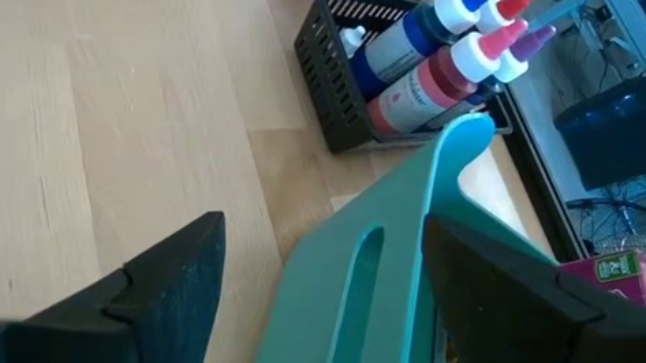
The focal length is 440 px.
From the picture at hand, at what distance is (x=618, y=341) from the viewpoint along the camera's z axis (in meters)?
0.06

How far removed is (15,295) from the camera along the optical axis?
0.17 meters

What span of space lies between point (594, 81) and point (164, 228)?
3.30 metres

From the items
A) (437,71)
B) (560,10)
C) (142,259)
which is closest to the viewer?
(142,259)

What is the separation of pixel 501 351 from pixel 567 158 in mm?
2872

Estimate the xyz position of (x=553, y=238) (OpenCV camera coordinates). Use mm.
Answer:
(212, 52, 430)

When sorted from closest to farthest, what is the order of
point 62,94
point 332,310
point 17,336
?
point 17,336, point 332,310, point 62,94

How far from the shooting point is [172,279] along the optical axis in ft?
0.23

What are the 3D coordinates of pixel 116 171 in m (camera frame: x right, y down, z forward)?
(-0.099, -0.005, 0.206)

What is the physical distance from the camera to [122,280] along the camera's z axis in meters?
0.07

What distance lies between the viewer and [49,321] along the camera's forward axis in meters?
0.06

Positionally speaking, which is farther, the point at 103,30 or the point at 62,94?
the point at 103,30

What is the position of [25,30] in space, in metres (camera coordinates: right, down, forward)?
(-0.145, -0.073, 0.201)

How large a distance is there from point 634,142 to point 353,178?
2.68 meters

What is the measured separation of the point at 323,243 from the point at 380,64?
5.90 inches

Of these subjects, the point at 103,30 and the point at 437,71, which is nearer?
the point at 103,30

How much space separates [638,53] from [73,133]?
3043 millimetres

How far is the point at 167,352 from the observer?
6.8cm

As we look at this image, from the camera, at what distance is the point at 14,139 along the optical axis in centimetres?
18.3

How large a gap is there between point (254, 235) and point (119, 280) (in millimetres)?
174

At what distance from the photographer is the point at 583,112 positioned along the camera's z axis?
263.9cm

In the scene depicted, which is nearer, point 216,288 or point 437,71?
point 216,288

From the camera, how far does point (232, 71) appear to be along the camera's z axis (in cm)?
27.1
